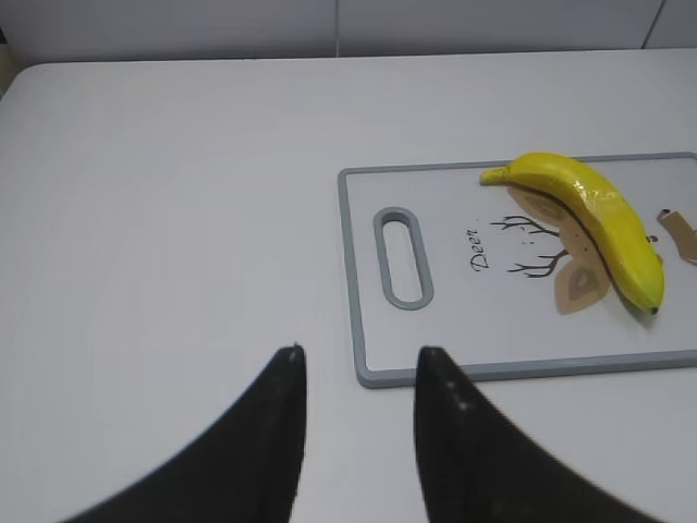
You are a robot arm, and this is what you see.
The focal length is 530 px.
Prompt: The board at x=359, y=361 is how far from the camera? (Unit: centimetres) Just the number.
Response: 38.4

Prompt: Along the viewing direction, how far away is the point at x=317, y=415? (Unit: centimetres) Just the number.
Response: 36.4

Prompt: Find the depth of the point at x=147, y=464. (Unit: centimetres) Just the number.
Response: 34.3

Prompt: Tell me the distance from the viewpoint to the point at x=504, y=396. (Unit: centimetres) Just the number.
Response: 37.3

